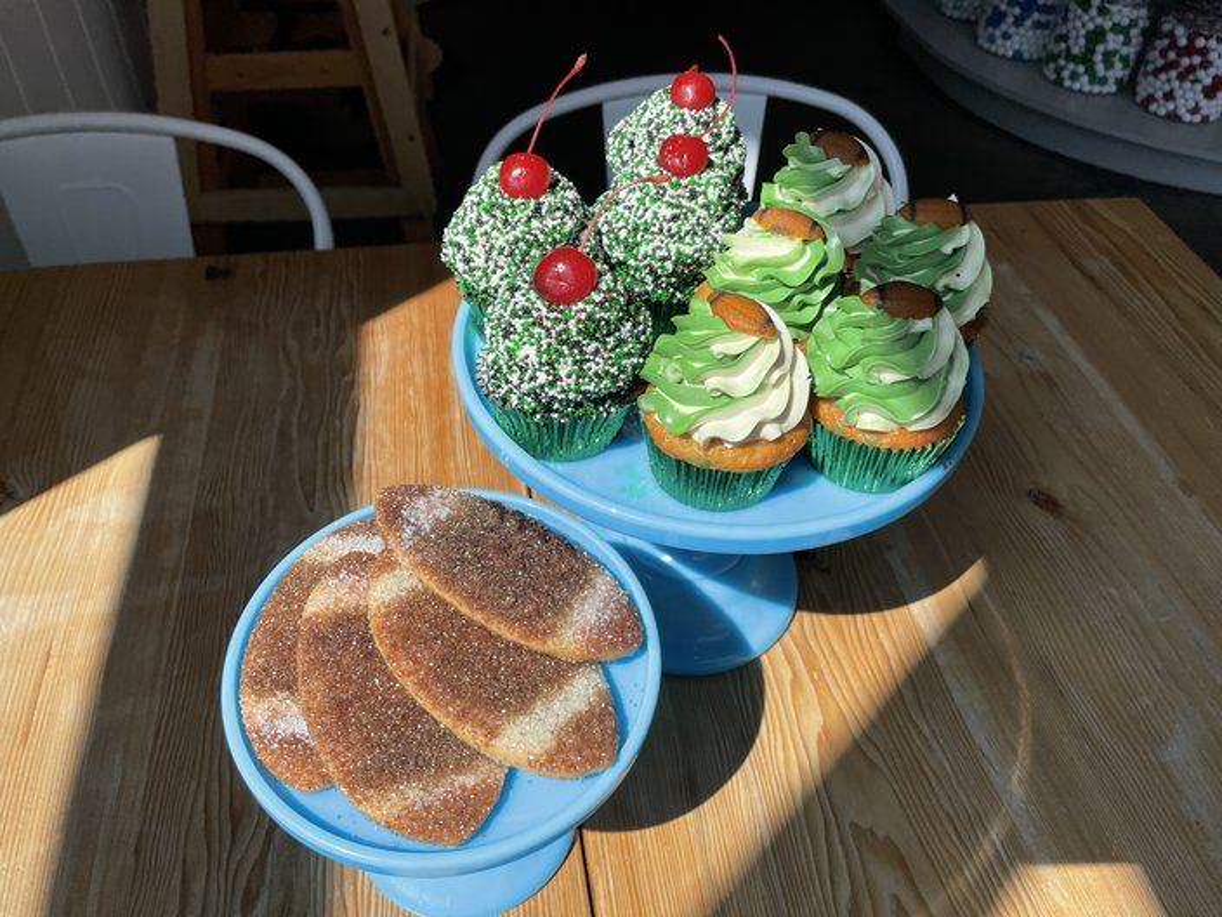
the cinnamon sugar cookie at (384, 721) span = 0.109 m
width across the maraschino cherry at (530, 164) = 0.019 m
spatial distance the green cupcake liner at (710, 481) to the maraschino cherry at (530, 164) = 0.168 m
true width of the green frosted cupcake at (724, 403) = 0.072 m
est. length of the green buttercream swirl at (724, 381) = 0.072 m
